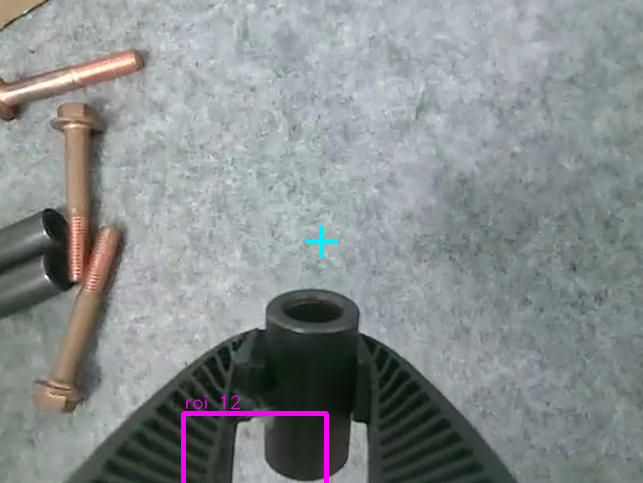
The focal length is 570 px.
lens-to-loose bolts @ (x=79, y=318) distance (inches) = 9.2
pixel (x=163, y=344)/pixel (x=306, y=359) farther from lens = pixel (x=163, y=344)
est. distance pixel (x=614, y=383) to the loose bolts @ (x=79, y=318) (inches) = 7.9
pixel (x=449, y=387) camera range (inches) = 8.1
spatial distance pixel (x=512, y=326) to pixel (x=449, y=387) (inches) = 1.2
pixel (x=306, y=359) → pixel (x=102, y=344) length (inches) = 6.1
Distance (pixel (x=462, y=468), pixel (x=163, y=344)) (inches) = 6.6
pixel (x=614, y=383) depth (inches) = 7.6
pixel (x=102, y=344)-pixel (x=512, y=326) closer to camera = pixel (x=512, y=326)
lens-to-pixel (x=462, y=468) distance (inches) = 3.5
